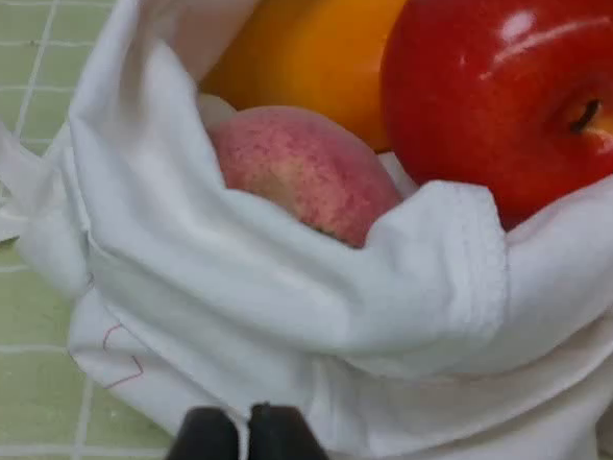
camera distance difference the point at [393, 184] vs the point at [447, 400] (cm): 4.3
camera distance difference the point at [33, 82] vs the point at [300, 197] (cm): 16.8
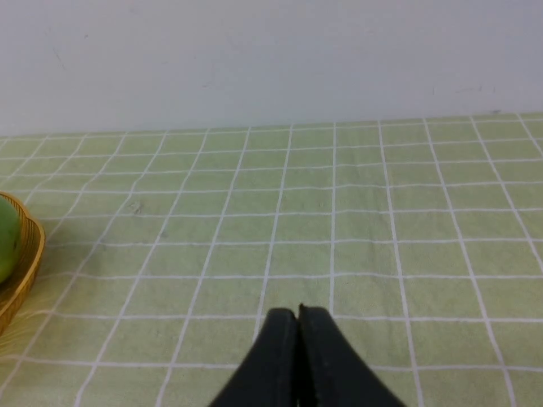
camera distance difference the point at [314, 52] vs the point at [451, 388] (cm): 25.8
